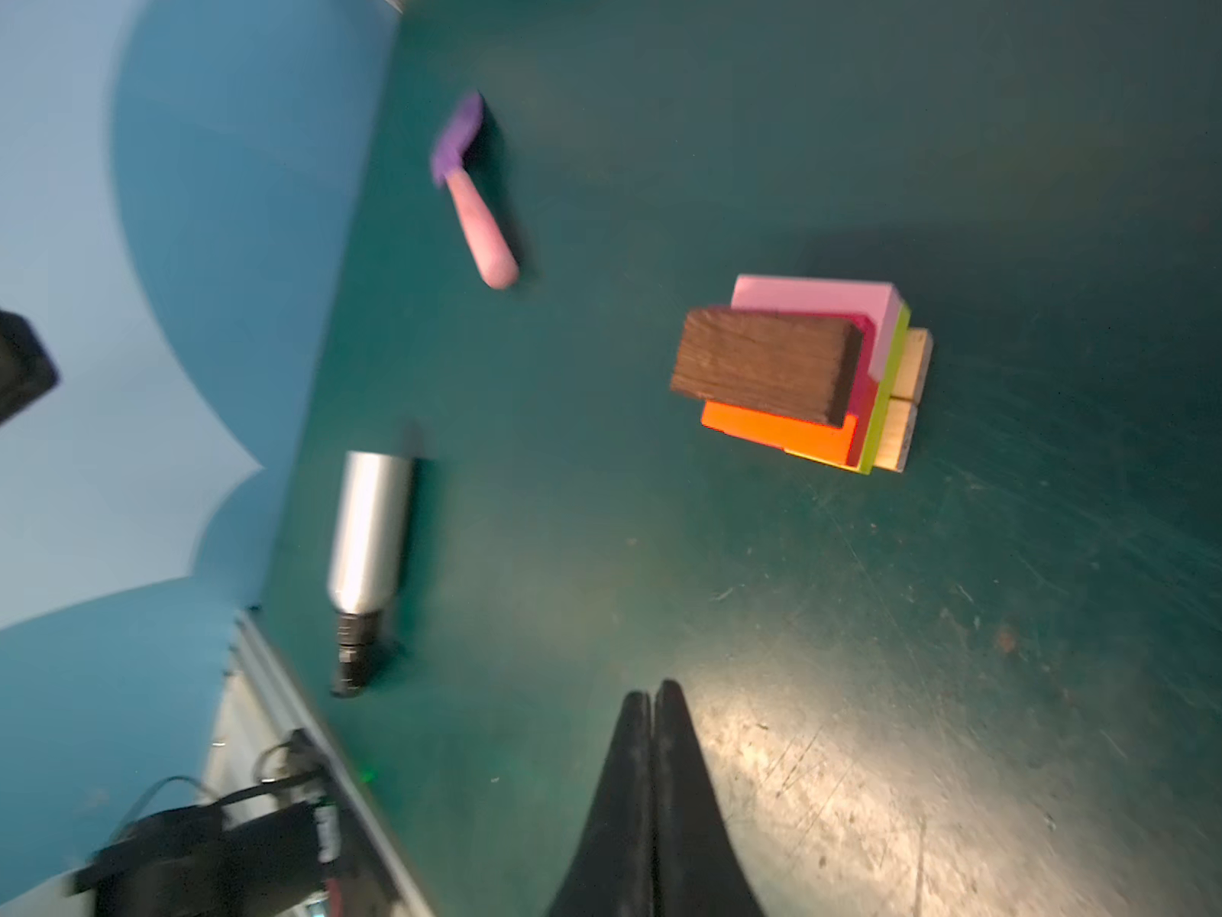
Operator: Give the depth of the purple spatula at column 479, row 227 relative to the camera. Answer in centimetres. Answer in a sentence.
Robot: The purple spatula at column 479, row 227 sits 37.4 centimetres from the camera.
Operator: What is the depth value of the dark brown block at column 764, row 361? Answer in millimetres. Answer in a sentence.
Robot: From the viewpoint of this photo, the dark brown block at column 764, row 361 is 167 millimetres away.
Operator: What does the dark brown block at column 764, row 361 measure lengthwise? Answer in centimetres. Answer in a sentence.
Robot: The longest visible dimension of the dark brown block at column 764, row 361 is 6.0 centimetres.
